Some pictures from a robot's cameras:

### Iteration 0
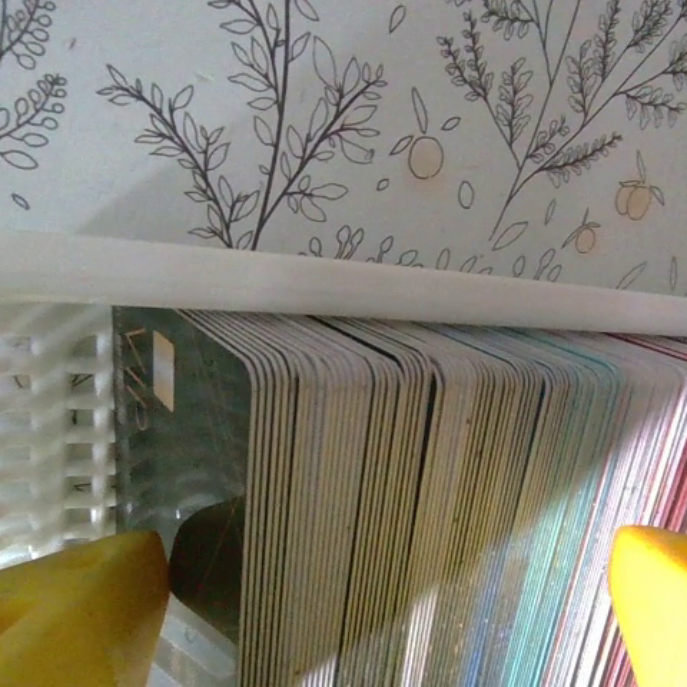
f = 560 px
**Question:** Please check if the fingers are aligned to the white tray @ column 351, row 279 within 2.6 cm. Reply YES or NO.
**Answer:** NO


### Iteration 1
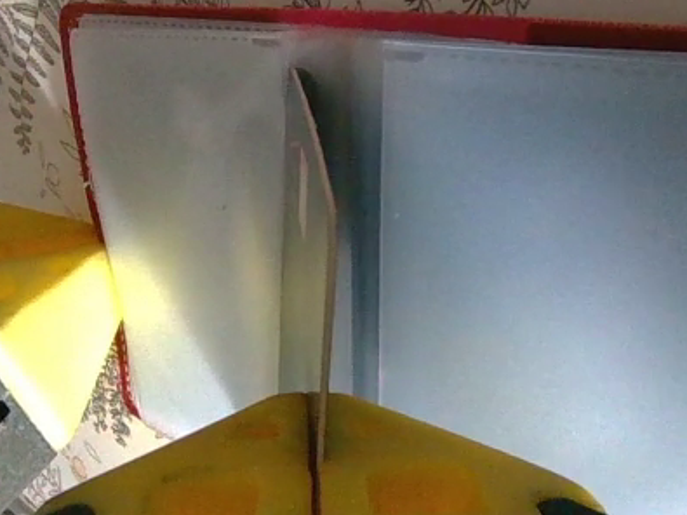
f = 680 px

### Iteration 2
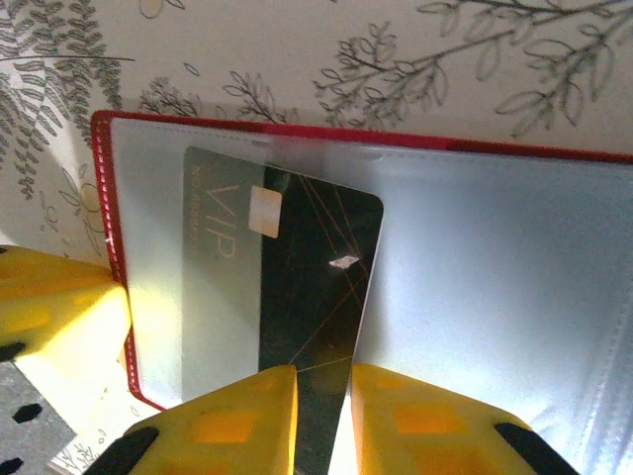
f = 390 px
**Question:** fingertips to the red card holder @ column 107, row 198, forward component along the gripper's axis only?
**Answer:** approx. 4.7 cm

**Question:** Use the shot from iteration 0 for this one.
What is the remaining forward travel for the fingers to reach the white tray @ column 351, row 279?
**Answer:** approx. 0.7 cm

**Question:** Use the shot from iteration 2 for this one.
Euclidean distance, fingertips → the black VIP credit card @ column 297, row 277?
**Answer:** approx. 2.7 cm

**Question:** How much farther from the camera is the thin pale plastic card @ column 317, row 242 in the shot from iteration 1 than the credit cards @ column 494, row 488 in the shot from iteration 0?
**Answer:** 2.5 cm

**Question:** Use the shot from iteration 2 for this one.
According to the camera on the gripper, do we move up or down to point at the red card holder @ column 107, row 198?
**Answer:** up

